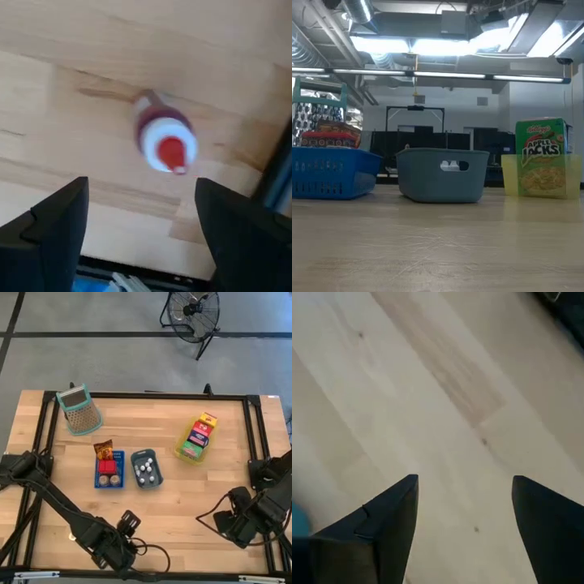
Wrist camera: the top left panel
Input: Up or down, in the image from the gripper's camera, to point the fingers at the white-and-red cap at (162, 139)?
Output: up
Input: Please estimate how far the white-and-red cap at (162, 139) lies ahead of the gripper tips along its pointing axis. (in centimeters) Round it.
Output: 3
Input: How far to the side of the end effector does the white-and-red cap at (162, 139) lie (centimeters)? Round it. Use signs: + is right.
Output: 1
